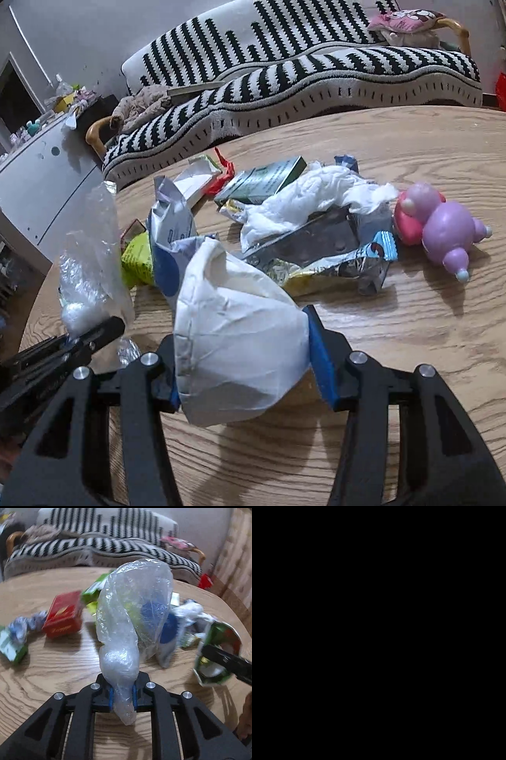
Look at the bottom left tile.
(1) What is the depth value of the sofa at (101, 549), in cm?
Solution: ~57.0 centimetres
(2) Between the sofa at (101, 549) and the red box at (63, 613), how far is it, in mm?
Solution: ~643 millimetres
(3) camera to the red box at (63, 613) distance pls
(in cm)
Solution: ~14.0 centimetres
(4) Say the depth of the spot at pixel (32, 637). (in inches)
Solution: ~5.6 inches
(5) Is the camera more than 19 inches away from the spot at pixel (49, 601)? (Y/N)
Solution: N
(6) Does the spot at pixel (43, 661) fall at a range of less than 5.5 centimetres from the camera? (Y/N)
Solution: N
